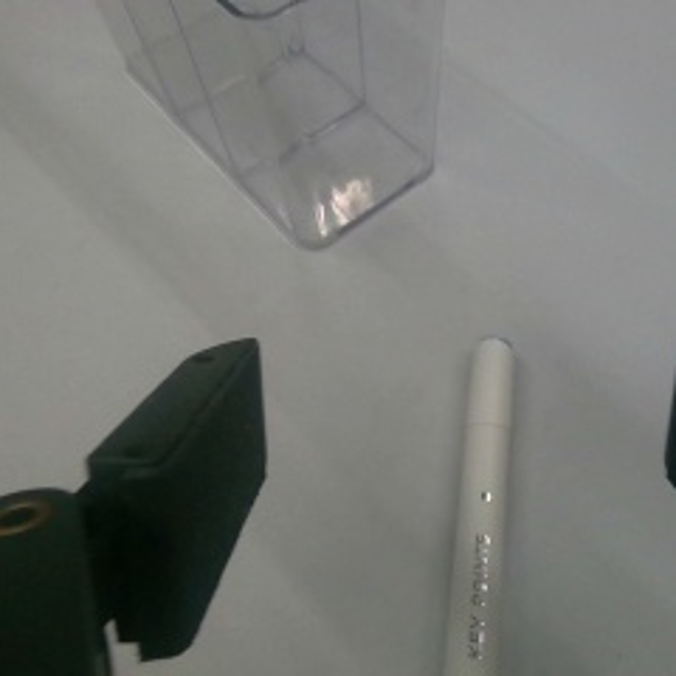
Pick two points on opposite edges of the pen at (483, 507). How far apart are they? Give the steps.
Physical size: about 1.2 cm
Edge pixels: (461, 506), (506, 509)
Size in pixels = sqrt((506 - 461)^2 + (509 - 506)^2) = 45 px
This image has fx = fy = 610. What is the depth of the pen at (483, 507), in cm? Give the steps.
Depth = focal length * physical size / size in pixels = 610 * 1.2 / 45 = 16.3 cm
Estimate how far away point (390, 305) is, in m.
0.200
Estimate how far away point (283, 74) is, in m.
0.142
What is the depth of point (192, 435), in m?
0.071
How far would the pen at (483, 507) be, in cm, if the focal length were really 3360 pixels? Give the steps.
Depth = focal length * physical size / size in pixels = 3360 * 1.2 / 45 = 89.6 cm
